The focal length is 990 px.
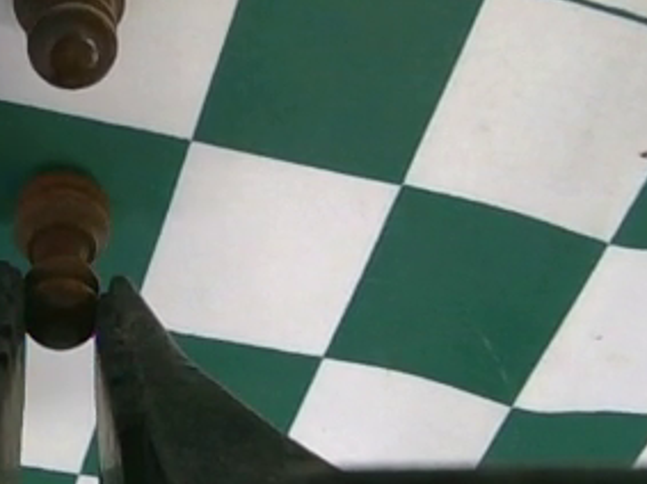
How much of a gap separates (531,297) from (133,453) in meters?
0.122

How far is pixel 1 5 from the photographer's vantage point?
136 mm

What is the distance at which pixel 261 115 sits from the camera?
6.20 inches

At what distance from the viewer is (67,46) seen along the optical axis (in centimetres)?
12.1

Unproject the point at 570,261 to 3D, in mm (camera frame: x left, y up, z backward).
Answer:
(-41, -3, -188)

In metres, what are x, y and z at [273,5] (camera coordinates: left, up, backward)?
(0.008, 0.035, -0.148)

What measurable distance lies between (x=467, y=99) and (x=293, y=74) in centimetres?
2.9

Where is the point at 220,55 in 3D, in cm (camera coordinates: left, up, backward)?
(1.6, 2.8, -15.0)

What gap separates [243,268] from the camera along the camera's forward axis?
0.173 meters

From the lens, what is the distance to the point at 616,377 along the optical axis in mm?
207

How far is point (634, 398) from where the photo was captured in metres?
0.212

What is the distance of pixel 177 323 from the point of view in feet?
0.575

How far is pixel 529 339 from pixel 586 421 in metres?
0.027

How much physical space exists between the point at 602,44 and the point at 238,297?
7.1cm

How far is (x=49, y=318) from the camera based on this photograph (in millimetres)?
135

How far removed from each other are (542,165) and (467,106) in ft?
0.060

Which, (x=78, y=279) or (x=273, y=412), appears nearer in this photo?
(x=78, y=279)

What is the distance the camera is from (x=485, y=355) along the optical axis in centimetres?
19.6

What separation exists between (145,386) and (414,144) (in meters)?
0.084
